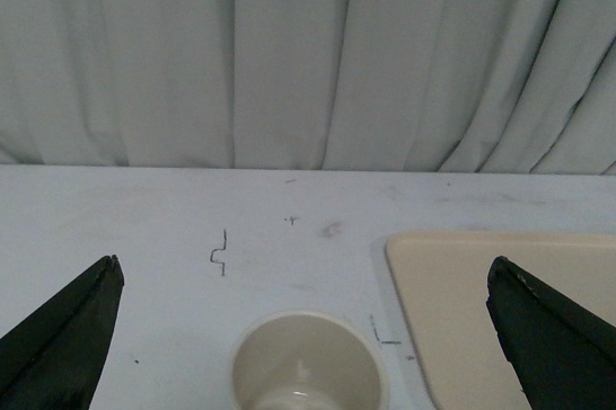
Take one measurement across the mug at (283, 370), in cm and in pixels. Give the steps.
True size ≈ 9.0 cm
Endpoints: (231, 370), (381, 370)
Apparent size = 381 - 231 = 150 px
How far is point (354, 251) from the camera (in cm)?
47.5
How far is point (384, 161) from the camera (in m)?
0.590
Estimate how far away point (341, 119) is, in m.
0.544
